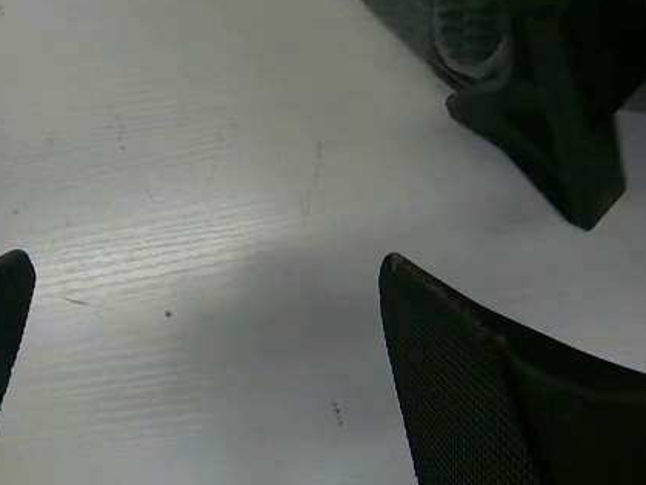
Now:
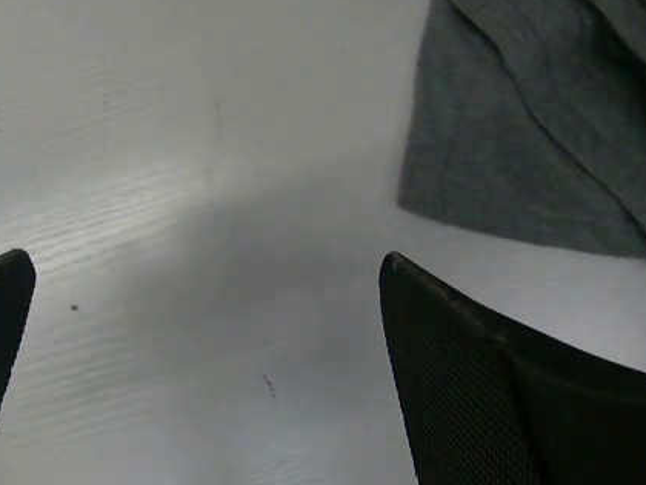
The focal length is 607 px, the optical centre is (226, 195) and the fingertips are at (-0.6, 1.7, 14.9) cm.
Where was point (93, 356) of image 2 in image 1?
[178, 360]
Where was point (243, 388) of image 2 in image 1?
[314, 412]
